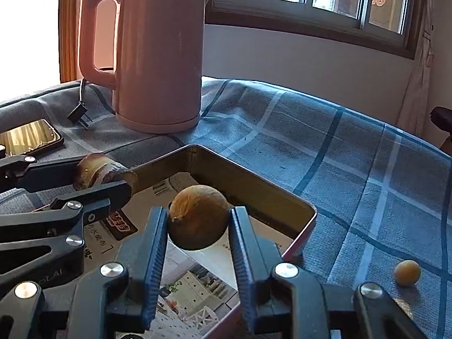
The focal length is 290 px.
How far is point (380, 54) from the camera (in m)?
1.601
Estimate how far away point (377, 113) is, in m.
1.860
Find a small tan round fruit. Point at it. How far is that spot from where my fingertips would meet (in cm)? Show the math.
Where the fingertips would meet: pixel (197, 220), depth ≈ 12.9 cm
Small tan round fruit: pixel (198, 212), depth ≈ 11.4 cm
Ahead = object depth − fingertip depth = 11.4 − 12.9 = -1.5 cm
Right of the fingertips ≈ 0.0 cm
Down from the fingertips ≈ -0.8 cm
Straight-line distance = √(ahead² + right² + down²) = √((-1.5)² + 0.0² + (-0.8)²) = 1.7 cm
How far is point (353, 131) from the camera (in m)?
0.384
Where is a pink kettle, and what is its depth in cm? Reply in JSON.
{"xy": [154, 81], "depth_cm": 39.5}
